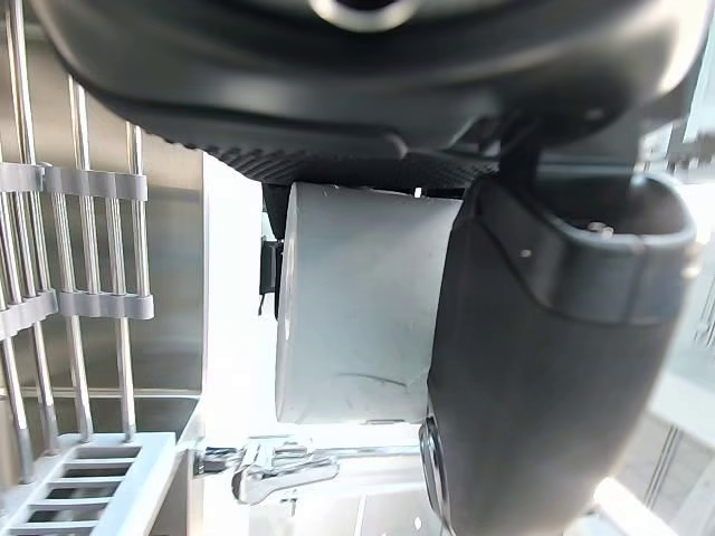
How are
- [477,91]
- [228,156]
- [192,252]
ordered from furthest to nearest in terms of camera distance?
[192,252]
[228,156]
[477,91]

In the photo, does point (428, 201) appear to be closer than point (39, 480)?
Yes

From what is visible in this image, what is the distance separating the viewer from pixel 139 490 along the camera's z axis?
0.788 ft

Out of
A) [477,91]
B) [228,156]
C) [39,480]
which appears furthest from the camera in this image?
[39,480]

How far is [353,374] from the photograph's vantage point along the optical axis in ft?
0.25

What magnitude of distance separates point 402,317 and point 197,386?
379mm

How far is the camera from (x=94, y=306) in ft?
0.77

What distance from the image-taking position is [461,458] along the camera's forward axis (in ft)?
0.20

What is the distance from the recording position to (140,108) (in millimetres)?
45

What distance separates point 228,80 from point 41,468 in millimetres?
317

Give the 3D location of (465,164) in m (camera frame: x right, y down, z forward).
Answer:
(0.017, -0.022, 0.061)

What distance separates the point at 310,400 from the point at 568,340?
53 millimetres

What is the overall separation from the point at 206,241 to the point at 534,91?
1.205ft

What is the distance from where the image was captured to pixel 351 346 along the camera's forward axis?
0.243 feet

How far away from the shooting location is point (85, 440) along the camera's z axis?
0.26 m

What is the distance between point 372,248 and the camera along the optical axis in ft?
0.25

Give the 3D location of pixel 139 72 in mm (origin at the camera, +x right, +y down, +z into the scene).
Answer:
(-29, -27, 41)

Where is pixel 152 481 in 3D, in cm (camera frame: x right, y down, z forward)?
(-16.9, 14.8, 25.5)

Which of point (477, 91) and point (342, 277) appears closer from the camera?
point (477, 91)

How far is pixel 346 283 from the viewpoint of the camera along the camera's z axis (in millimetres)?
73

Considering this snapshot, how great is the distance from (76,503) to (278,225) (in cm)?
25.6

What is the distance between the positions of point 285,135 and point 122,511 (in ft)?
0.94

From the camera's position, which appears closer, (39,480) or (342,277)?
(342,277)
